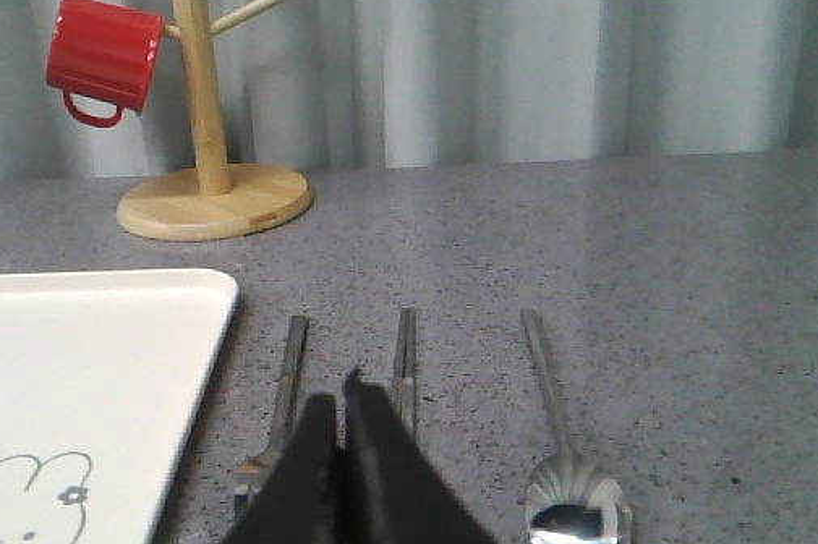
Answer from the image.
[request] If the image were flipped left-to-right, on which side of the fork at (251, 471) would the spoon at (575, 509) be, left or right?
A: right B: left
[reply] B: left
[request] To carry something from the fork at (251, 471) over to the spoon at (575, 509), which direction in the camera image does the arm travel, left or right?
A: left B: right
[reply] B: right
